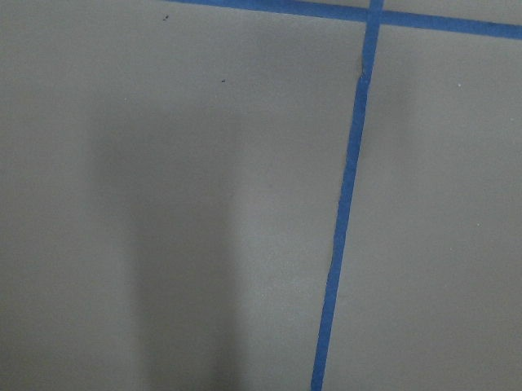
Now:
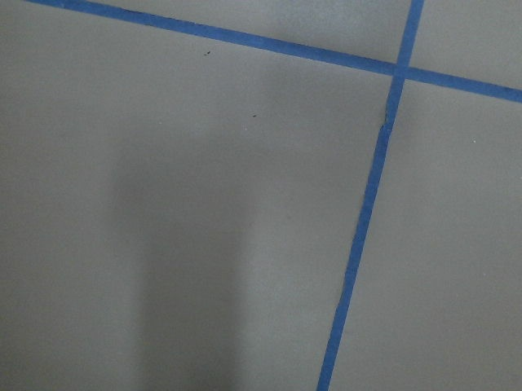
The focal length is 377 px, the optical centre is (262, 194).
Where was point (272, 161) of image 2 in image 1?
[246, 128]
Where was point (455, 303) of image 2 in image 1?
[450, 257]
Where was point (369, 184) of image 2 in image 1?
[351, 142]
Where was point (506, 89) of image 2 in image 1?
[489, 24]
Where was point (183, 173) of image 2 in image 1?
[156, 150]
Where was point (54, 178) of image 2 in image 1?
[24, 168]
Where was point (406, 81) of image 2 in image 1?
[381, 26]
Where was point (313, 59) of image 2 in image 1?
[279, 12]
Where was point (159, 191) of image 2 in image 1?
[133, 171]
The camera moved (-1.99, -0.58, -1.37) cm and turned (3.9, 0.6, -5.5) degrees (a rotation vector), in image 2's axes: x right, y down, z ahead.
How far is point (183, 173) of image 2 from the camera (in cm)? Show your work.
Match in image 1: (156, 150)
Lens distortion: small
Without the rotation = (156, 150) rotated by (-3.9, -0.6, 5.5) degrees = (156, 166)
Parallax in x = 156 - 183 = -27 px
Pixels from centre = 156 - 262 = -106 px
Depth = (focal length * move right - pixels from centre * move ahead) / parallax = (377 * (-1.99) - (-106) * (-1.37)) / (-27) = (-750.23 - 145.22) / (-27) = -895.45 / (-27) = 33.2 cm
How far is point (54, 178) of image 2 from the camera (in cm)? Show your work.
Match in image 1: (24, 168)
Lens distortion: small
Without the rotation = (24, 168) rotated by (-3.9, -0.6, 5.5) degrees = (22, 171)
Parallax in x = 22 - 54 = -32 px
Pixels from centre = 22 - 262 = -240 px
Depth = (focal length * move right - pixels from centre * move ahead) / parallax = (377 * (-1.99) - (-240) * (-1.37)) / (-32) = (-750.23 - 328.8) / (-32) = -1079.03 / (-32) = 33.7 cm
